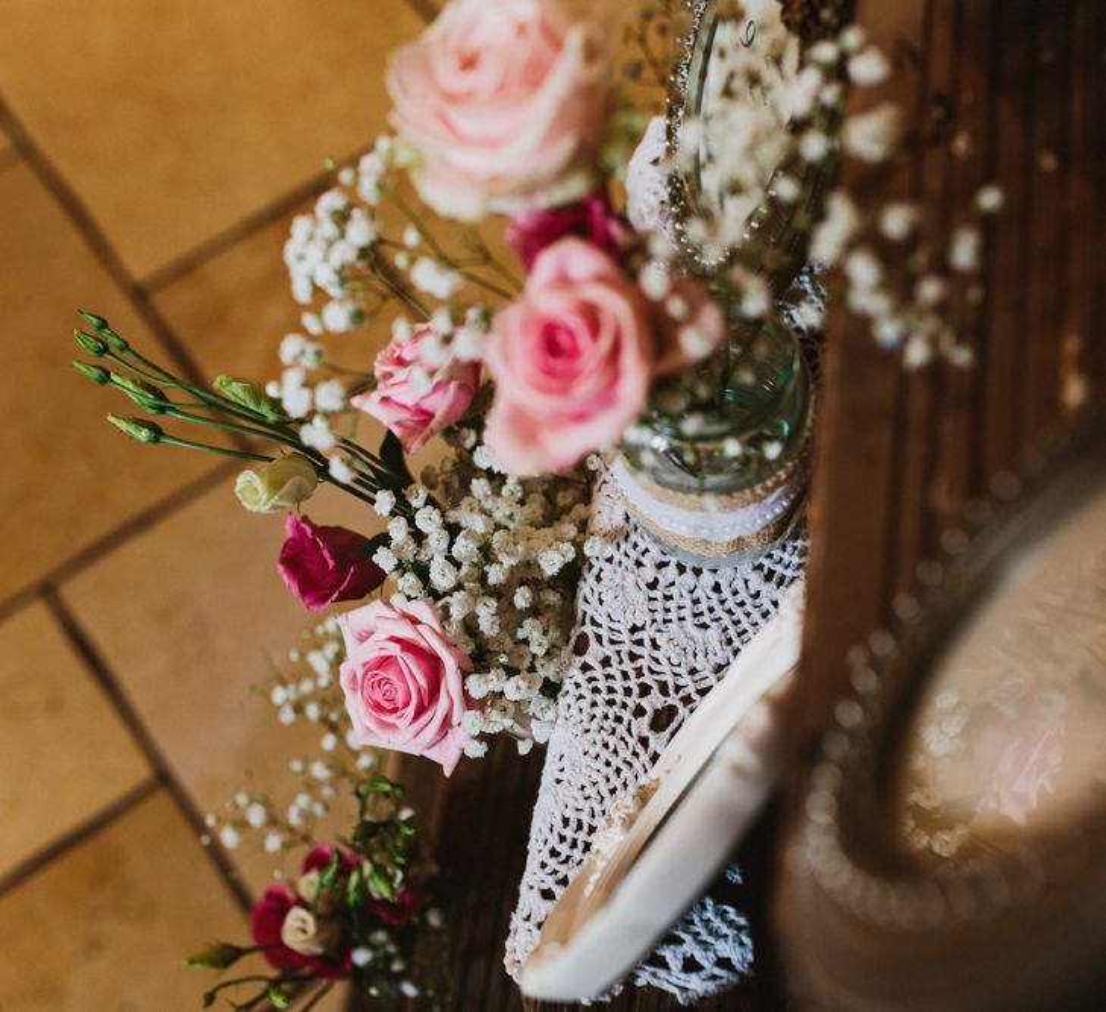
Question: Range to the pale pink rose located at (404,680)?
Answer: 60.7 cm

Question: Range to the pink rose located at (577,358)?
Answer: 47.1 cm

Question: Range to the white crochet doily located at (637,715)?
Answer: 62.3 cm

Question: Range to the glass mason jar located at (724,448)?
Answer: 55.5 cm

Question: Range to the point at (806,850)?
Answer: 47.3 cm

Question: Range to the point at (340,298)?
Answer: 55.2 cm

